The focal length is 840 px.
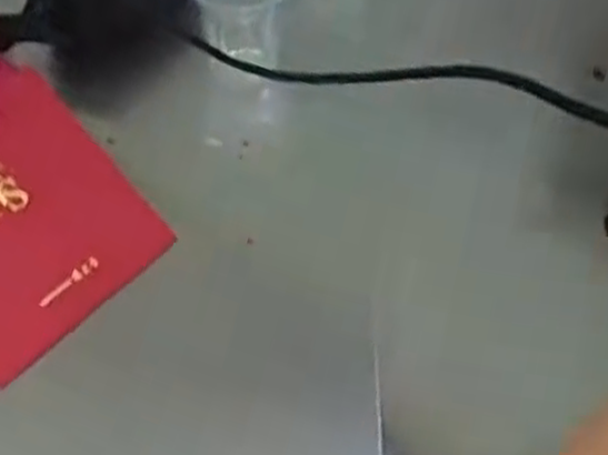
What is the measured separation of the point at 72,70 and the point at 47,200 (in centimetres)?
22.0

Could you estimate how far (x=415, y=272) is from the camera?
2.173 ft

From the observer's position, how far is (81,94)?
0.687 m

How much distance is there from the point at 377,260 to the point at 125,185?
23.1 cm

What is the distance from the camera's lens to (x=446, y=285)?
66.4 centimetres

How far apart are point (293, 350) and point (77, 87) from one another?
0.961ft

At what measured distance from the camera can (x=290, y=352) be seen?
74.7 centimetres

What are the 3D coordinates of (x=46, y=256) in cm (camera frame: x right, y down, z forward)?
(-15.1, 1.7, 48.1)

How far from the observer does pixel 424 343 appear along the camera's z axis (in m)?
0.705

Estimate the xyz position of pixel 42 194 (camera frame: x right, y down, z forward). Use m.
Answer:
(-0.155, -0.019, 0.488)

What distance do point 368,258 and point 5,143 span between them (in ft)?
0.980

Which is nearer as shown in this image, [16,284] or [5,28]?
[16,284]

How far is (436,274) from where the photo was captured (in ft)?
2.165

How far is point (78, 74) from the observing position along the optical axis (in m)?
0.678

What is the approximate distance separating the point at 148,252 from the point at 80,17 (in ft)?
0.781

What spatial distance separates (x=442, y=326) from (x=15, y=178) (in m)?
0.368

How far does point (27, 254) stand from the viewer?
1.565 ft

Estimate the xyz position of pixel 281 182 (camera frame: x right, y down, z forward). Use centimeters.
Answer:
(-1.7, -3.4, 63.1)

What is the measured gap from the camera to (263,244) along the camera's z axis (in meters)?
0.683
